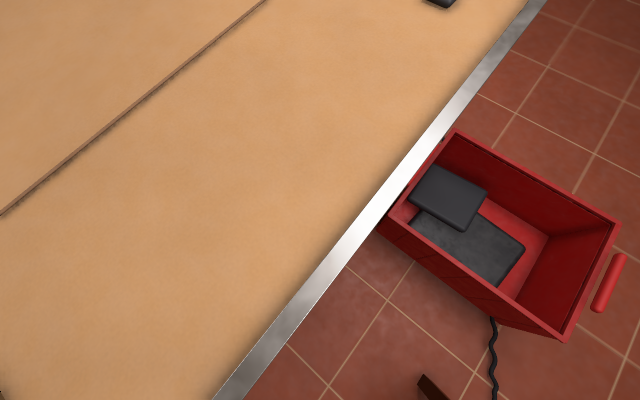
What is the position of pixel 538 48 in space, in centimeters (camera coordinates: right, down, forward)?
(135.9, -94.2, 145.9)

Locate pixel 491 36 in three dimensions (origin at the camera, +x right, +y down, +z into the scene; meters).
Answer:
(0.344, -0.328, 0.471)

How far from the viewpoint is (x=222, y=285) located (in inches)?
13.54

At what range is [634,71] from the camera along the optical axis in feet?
4.49

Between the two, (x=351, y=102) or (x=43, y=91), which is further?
(x=43, y=91)

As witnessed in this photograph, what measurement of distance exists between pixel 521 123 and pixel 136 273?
1763 millimetres

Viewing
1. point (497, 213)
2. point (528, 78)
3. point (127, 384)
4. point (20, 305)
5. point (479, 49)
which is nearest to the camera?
point (127, 384)

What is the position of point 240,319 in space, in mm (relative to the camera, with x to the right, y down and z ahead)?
(-111, 167, 328)

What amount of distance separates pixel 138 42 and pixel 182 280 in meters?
0.54

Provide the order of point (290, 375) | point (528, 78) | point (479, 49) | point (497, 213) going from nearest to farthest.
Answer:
point (479, 49) < point (290, 375) < point (497, 213) < point (528, 78)

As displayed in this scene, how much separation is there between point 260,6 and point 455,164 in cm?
98.8

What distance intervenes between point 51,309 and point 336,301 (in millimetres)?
901

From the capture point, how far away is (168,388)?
1.004ft

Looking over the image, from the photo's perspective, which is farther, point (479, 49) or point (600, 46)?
point (600, 46)

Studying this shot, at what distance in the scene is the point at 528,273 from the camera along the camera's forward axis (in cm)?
101.0

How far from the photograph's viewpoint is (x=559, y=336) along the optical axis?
2.315 feet

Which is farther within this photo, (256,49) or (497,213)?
(497,213)

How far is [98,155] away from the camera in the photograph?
1.404ft

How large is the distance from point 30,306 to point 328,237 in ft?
1.49

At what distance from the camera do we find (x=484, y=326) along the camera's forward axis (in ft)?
3.26

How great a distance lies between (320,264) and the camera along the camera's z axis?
0.33 metres

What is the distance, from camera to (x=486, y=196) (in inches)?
44.12

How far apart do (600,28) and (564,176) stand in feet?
3.76
